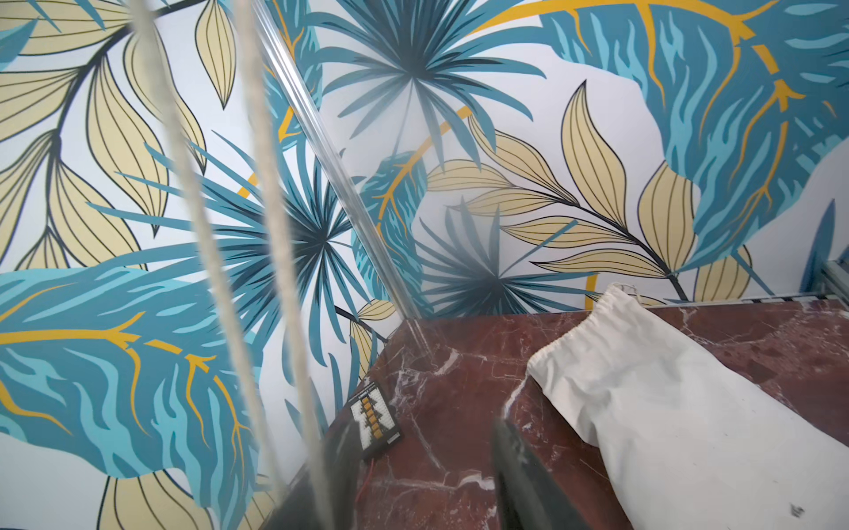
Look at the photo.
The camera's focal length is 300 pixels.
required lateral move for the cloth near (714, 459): Right
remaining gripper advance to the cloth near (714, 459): 80 mm
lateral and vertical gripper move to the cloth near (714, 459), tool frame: Right: 228 mm, down: 145 mm
